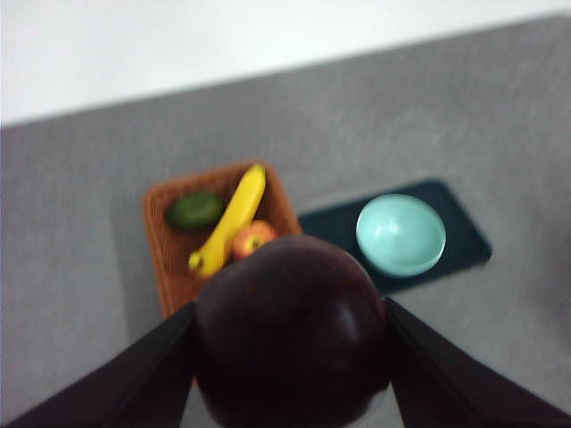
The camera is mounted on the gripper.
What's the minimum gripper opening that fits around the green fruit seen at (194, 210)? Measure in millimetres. 53 millimetres
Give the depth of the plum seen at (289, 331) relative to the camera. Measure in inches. 3.6 inches
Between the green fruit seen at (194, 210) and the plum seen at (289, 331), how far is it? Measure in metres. 0.503 metres
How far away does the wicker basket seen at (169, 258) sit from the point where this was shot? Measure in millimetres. 553 millimetres
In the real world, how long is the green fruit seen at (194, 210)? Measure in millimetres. 87 millimetres
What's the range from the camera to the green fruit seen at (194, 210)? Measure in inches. 22.6 inches
